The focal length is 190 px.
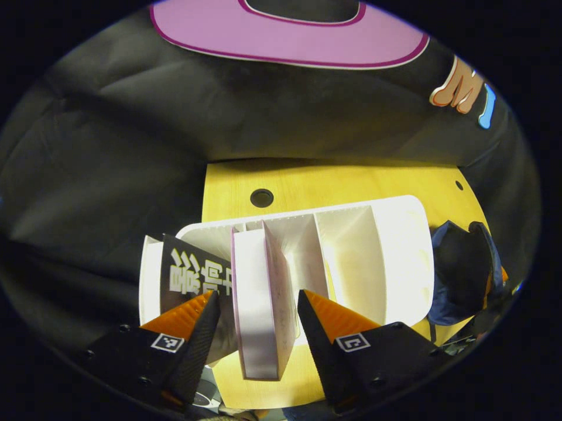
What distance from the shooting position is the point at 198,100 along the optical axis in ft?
0.657

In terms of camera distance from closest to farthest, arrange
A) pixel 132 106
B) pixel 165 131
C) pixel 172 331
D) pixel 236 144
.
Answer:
pixel 172 331 < pixel 132 106 < pixel 165 131 < pixel 236 144

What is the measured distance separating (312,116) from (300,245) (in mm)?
255

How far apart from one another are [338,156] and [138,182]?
46.7cm

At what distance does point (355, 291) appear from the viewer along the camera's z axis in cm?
29.6

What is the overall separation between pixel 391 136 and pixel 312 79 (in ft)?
0.887

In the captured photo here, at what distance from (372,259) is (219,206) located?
35.0 centimetres

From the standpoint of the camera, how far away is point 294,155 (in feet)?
1.387

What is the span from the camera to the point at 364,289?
0.863ft

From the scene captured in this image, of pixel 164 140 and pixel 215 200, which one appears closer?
pixel 164 140

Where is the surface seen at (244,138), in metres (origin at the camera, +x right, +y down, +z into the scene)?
(-0.064, -0.152, 0.321)

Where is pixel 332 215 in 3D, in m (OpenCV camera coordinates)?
(0.066, 0.007, 0.233)

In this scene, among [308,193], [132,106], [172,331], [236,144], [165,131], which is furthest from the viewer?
[308,193]

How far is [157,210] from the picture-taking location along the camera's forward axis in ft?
1.212

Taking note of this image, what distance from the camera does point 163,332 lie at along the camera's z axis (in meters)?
0.068

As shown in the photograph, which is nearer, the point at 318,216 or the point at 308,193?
the point at 318,216

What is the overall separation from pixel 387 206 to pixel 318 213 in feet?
0.346

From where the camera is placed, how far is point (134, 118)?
18.0cm

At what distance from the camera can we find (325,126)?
31.1 centimetres

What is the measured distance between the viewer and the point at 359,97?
229 millimetres

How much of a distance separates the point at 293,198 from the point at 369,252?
256 millimetres

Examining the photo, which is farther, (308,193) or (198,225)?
(308,193)

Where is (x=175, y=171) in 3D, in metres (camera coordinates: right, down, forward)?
(-0.233, -0.101, 0.362)
